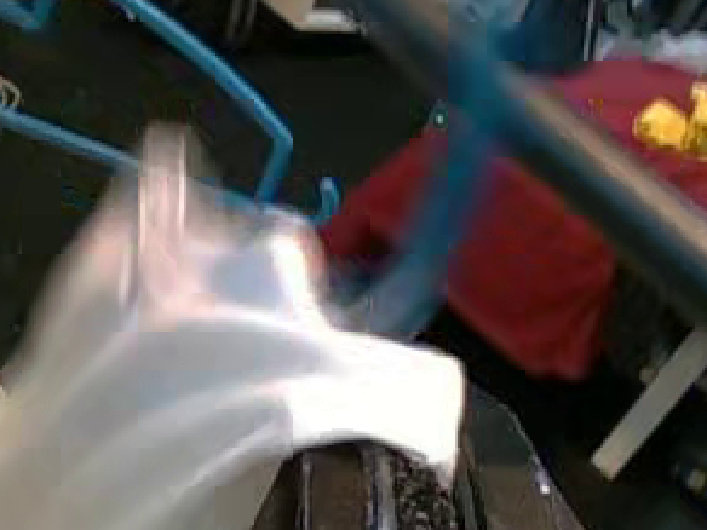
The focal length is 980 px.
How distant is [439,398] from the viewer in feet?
0.284

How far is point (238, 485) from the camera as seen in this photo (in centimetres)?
9.6

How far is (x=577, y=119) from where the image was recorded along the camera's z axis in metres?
0.237

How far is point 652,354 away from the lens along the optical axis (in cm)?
129.5

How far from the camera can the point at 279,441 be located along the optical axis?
0.306ft

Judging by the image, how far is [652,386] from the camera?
1.492 metres

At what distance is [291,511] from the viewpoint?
8.2 cm

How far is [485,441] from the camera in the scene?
85 millimetres
